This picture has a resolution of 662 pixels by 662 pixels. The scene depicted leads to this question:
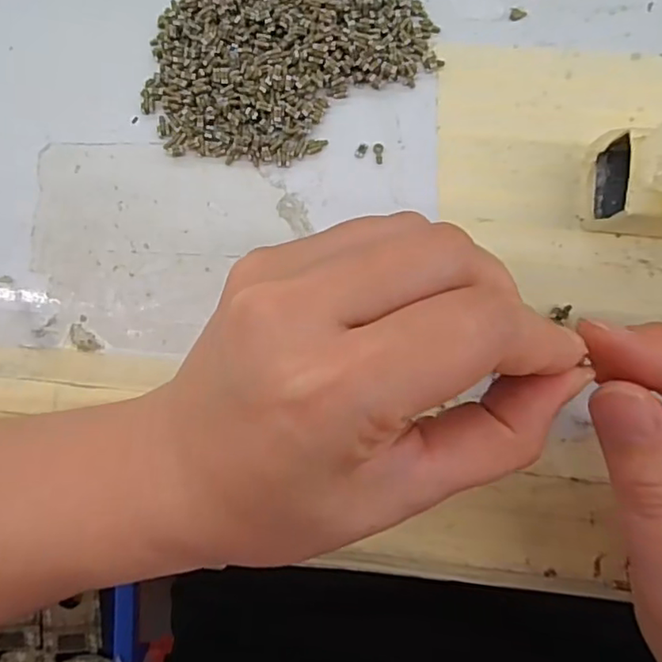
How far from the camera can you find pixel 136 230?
0.227 metres

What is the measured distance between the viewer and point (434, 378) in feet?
0.407

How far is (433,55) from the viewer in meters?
0.225

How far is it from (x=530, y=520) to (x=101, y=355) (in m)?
0.169

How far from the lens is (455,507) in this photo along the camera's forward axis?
22.8 centimetres

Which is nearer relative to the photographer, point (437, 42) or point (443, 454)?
point (443, 454)

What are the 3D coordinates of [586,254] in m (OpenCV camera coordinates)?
(0.094, -0.031, 0.229)

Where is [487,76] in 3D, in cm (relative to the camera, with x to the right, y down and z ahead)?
(6.1, -10.2, 22.7)

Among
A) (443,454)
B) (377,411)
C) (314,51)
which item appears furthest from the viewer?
(314,51)

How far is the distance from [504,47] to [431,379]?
0.553 ft

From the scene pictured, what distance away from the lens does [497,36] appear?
0.228 m

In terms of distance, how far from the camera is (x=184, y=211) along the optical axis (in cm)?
22.8

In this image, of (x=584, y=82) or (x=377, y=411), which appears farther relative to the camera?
(x=584, y=82)

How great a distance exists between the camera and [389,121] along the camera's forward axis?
0.227m

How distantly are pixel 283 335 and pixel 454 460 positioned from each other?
0.060 meters

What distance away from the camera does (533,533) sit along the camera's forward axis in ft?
0.753

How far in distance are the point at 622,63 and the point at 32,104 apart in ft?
0.788

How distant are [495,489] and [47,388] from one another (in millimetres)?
171

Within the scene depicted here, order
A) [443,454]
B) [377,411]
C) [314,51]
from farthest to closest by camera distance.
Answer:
[314,51] → [443,454] → [377,411]

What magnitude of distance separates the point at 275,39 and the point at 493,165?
9.9 centimetres

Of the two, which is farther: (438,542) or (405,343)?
(438,542)

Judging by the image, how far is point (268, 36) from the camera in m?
0.219

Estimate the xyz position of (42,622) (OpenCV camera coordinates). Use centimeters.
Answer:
(-23.9, 23.3, 49.7)
